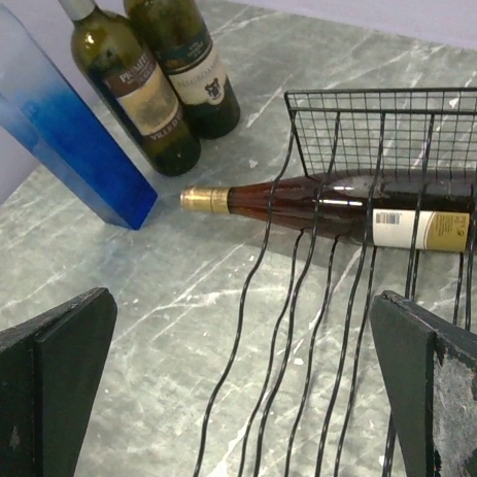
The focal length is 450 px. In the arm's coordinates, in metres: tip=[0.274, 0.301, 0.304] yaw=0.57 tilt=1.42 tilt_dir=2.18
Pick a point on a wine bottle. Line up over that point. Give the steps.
Wine bottle: pixel (446, 193)
Going straight down, the gripper lands at: (341, 432)
Offset right in the picture ≈ 0.117 m
Offset up in the picture ≈ 0.179 m
Picture right, in the arm's axes = (cos(yaw), sin(yaw)) = (cos(0.57), sin(0.57)) = (0.842, 0.540)
Picture up, in the arm's axes = (-sin(yaw), cos(yaw)) = (-0.540, 0.842)
Move = offset right · picture right + offset up · picture up = 0.117 · (0.842, 0.540) + 0.179 · (-0.540, 0.842) = (0.002, 0.214) m
Target = tip + move = (0.274, 0.301) + (0.002, 0.214) = (0.276, 0.515) m
Length of the move = √(0.002² + 0.214²) = 0.214 m
Already lined up (within 0.02 m)? 0.214 ≥ 0.02, so no
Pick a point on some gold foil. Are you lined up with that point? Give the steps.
Gold foil: pixel (201, 198)
Going straight down, the gripper lands at: (341, 432)
Offset right in the picture ≈ -0.128 m
Offset up in the picture ≈ 0.242 m
Picture right, in the arm's axes = (cos(yaw), sin(yaw)) = (cos(0.57), sin(0.57)) = (0.842, 0.540)
Picture up, in the arm's axes = (-sin(yaw), cos(yaw)) = (-0.540, 0.842)
Move = offset right · picture right + offset up · picture up = -0.128 · (0.842, 0.540) + 0.242 · (-0.540, 0.842) = (-0.238, 0.135) m
Target = tip + move = (0.274, 0.301) + (-0.238, 0.135) = (0.036, 0.436) m
Length of the move = √((-0.238)² + 0.135²) = 0.274 m
Lined up (within 0.02 m)? 0.274 ≥ 0.02, so no
